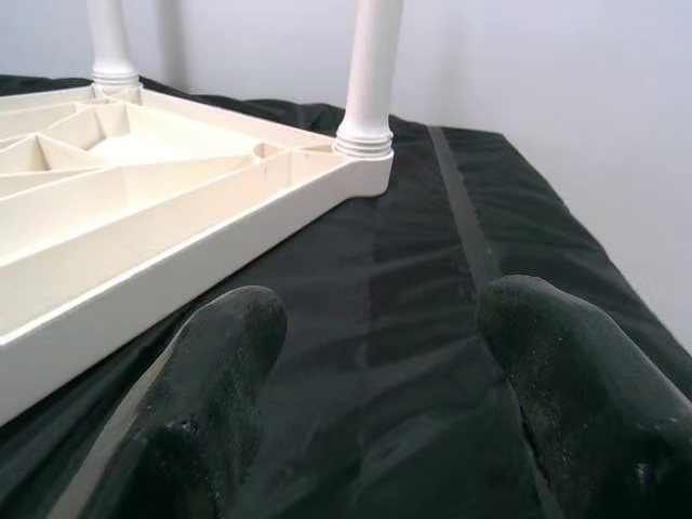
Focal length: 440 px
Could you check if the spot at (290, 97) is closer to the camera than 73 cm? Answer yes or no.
Yes
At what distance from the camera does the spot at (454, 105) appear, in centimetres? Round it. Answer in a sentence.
It's about 49 cm away.
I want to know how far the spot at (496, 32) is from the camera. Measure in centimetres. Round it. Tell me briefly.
Close to 46 cm.
